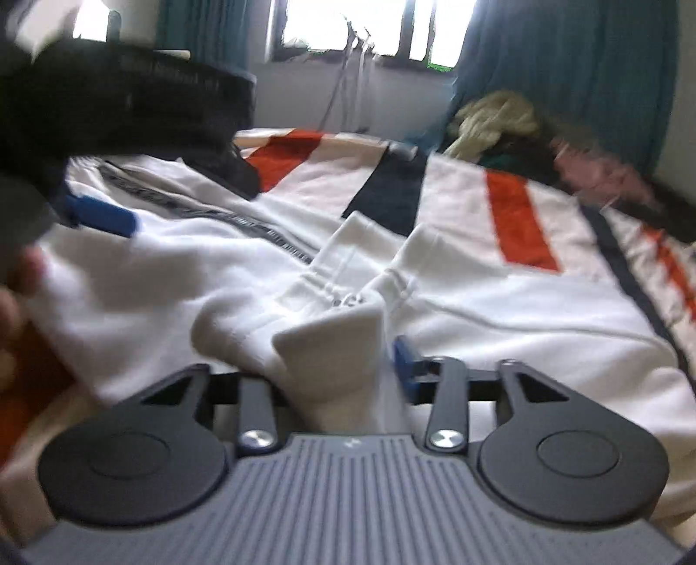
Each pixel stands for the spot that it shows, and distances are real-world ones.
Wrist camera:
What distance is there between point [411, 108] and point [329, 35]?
Best guess: 66 cm.

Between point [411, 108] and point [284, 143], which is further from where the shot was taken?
Point [411, 108] is further.

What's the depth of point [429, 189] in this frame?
That's 51 cm.

